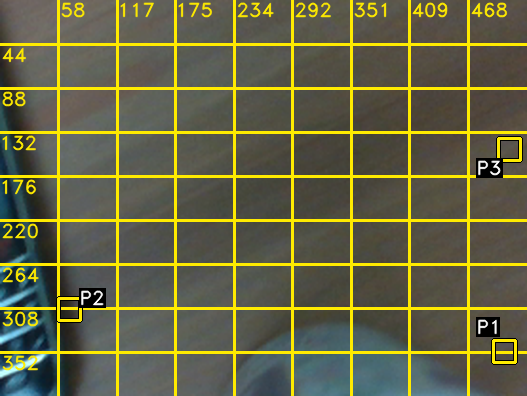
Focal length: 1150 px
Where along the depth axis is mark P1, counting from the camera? 11.4 inches
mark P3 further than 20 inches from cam no
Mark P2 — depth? 11.3 inches
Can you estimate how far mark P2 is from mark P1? 4.3 inches
